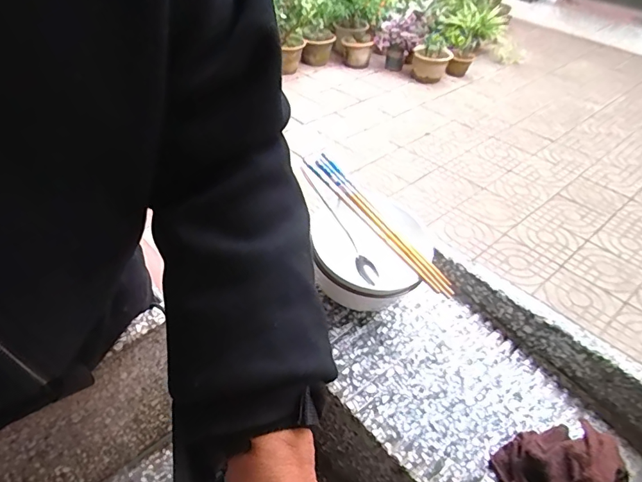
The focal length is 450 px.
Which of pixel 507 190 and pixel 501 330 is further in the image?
pixel 507 190

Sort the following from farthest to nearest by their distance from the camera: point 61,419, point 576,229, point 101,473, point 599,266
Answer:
point 576,229, point 599,266, point 101,473, point 61,419

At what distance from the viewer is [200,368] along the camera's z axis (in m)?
0.23

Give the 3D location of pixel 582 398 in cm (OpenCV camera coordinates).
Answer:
(30.4, 18.7, 54.7)

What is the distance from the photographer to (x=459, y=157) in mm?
2503

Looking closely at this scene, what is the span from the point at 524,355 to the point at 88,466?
1.779 ft

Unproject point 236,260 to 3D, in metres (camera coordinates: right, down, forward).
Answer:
(-0.046, 0.011, 0.239)

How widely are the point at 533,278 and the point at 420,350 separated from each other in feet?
5.41

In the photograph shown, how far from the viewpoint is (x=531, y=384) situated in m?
0.54

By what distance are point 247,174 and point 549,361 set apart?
0.47 m

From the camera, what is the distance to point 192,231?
0.24 meters

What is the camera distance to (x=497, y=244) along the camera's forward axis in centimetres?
204.0

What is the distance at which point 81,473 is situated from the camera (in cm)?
47.8

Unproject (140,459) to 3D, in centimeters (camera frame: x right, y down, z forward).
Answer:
(-23.7, 28.8, 54.4)

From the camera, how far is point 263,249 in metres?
0.25

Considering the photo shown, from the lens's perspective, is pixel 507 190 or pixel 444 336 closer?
pixel 444 336

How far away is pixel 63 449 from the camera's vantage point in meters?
0.44

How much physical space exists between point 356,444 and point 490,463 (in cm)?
13.7

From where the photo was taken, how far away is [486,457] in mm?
467

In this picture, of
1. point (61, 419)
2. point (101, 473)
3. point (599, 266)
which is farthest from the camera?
point (599, 266)

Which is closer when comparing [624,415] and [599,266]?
[624,415]

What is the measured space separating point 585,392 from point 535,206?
1828mm

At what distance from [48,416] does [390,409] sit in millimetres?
355
